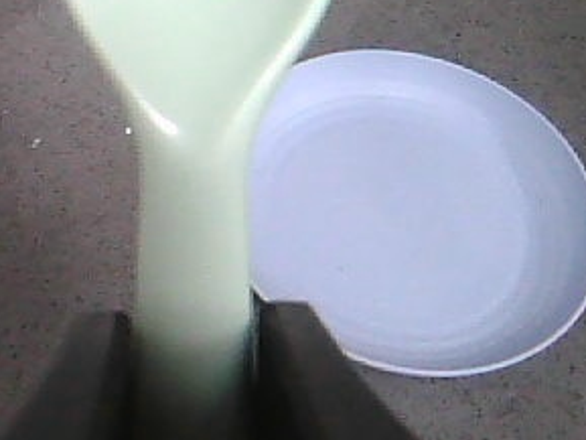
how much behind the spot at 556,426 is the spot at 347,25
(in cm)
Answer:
14.4 centimetres
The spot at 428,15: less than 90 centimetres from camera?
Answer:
yes
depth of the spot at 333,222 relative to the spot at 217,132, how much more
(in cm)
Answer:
47.1 centimetres
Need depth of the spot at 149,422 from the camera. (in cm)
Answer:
12.5 centimetres
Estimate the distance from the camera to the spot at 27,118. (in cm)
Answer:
61.2 centimetres
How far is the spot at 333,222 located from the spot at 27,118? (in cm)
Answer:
20.1 centimetres
